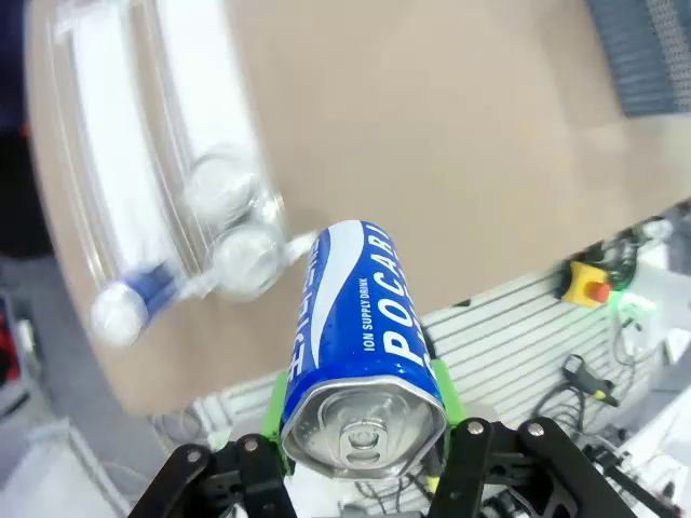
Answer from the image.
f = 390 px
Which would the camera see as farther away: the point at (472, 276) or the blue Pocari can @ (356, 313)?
the point at (472, 276)
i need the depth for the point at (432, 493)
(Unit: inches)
roughly 26.8 in
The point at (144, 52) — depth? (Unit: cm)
roughly 35.3 cm
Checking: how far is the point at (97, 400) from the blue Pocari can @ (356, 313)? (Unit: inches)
roughly 63.2 in
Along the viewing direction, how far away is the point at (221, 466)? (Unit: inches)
roughly 3.8 in
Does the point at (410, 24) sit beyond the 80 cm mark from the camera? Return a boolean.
false
